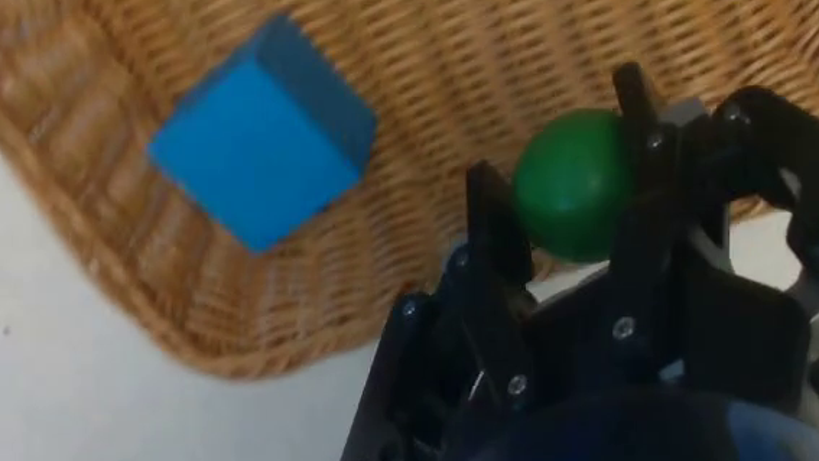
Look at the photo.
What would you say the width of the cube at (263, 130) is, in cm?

6.8 centimetres

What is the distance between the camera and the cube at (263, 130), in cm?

Somewhere near 27.7 centimetres.

